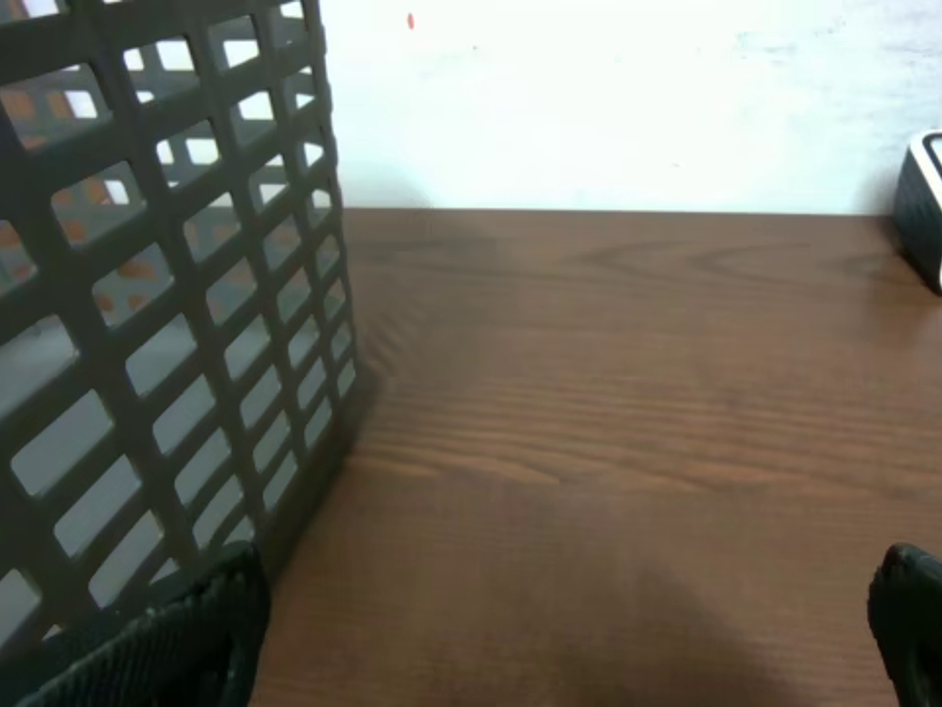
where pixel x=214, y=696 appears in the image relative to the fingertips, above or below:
below
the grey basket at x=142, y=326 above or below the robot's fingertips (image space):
above
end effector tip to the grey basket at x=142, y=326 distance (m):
0.13
